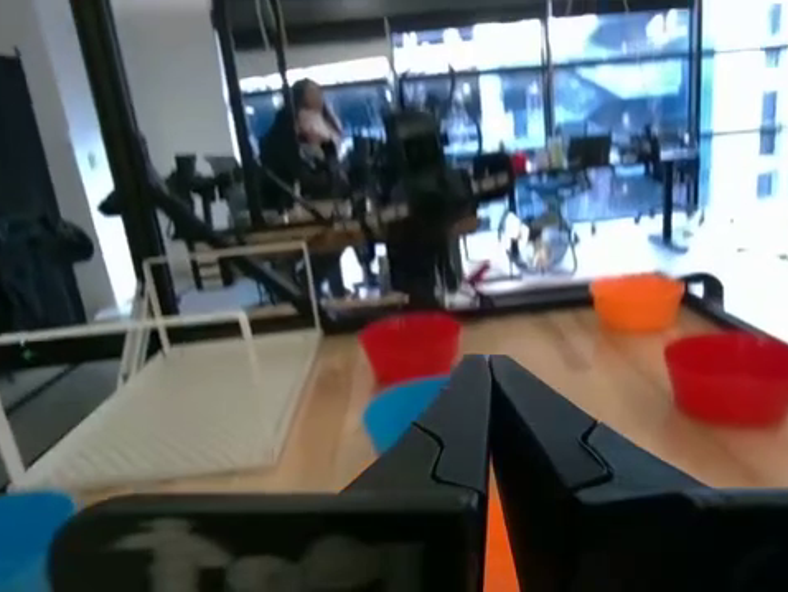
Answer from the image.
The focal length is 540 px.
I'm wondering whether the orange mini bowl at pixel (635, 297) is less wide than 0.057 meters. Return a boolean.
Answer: false
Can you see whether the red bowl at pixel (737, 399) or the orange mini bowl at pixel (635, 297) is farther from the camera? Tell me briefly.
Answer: The orange mini bowl is the more distant one.
